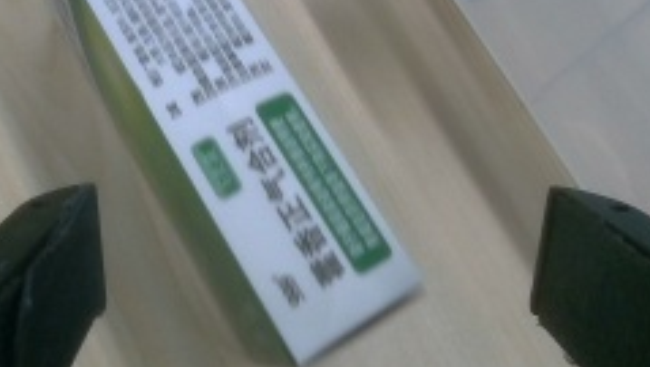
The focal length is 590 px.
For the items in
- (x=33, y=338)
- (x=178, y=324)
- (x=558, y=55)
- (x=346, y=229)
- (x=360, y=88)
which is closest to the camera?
(x=33, y=338)

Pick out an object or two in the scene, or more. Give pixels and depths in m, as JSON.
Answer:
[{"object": "carton", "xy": [232, 107], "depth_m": 0.106}]

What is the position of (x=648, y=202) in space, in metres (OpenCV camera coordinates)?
(0.121, 0.007, 0.236)

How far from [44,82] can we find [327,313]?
0.150 meters

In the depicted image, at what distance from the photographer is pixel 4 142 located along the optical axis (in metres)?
0.188

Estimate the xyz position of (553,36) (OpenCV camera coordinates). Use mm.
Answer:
(92, -60, 249)

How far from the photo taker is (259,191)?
102 millimetres

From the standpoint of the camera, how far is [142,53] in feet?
0.346

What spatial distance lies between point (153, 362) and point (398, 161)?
0.109 meters

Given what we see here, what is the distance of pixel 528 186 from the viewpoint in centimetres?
22.7

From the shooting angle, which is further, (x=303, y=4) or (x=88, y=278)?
(x=303, y=4)

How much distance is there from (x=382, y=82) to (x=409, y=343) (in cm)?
9.5

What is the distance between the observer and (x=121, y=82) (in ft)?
0.369

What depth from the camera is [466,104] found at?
0.759ft

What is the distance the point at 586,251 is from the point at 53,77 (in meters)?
0.178

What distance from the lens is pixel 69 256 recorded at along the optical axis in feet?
0.264

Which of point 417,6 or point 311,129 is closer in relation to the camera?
point 311,129

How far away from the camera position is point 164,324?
18.3 centimetres
